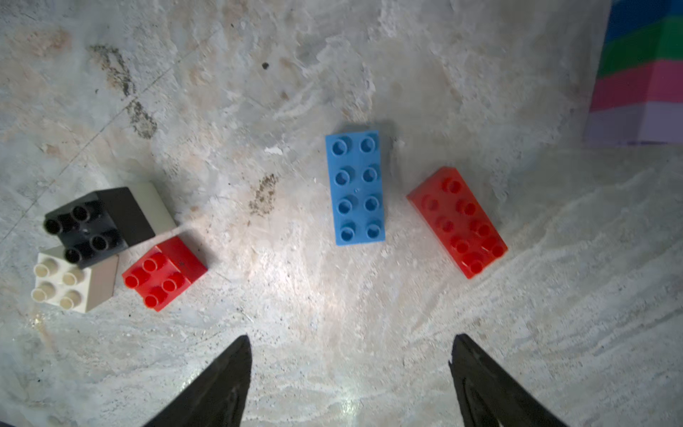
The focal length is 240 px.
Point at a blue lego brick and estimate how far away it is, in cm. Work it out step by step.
Pixel: (354, 171)
Edges: (330, 190), (381, 185)
Size in the image = sqrt((381 - 330)**2 + (190 - 185)**2) = 51 px
Actual size ~ 3.1 cm
Depth = focal length * actual size / size in the image = 240 * 3.1 / 51 = 14.6 cm
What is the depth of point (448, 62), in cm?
15.3
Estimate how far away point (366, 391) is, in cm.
19.4
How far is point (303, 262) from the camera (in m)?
0.172
